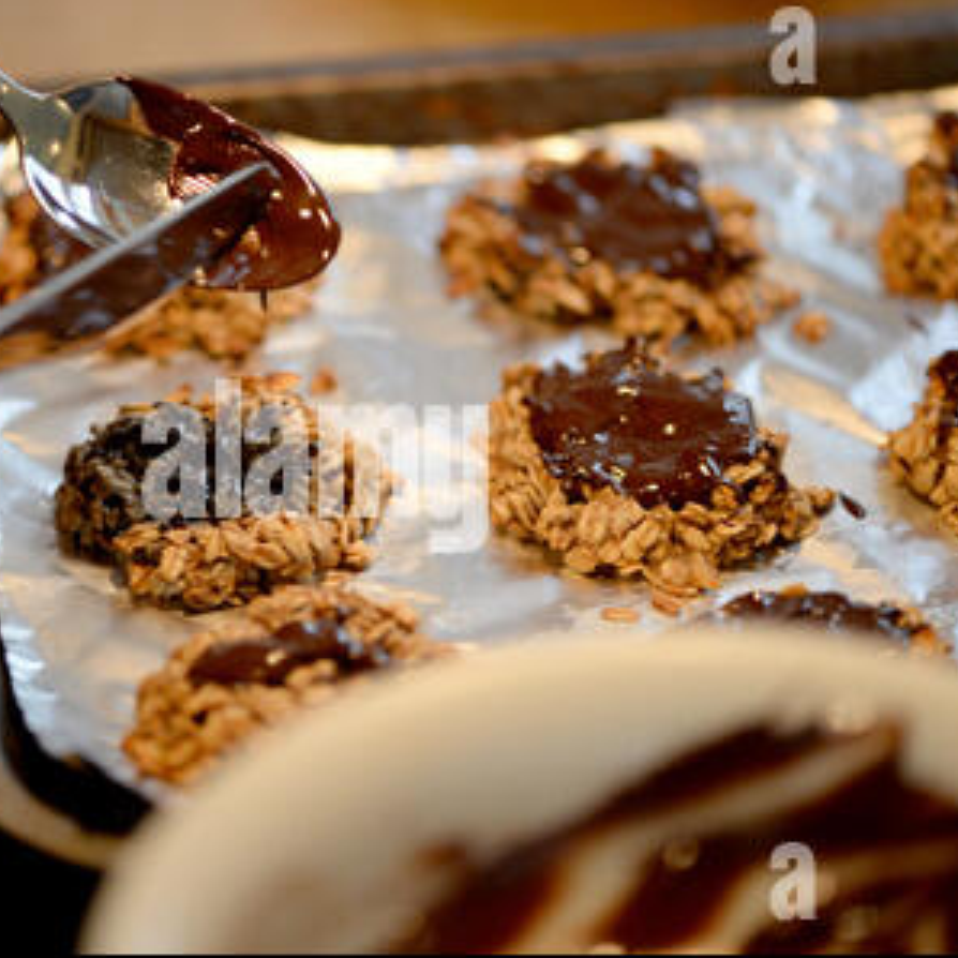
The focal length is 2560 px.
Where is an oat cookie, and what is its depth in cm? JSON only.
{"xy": [615, 252], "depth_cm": 51.7}
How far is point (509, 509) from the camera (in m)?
0.466
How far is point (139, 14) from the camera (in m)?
0.618
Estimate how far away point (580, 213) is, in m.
0.522
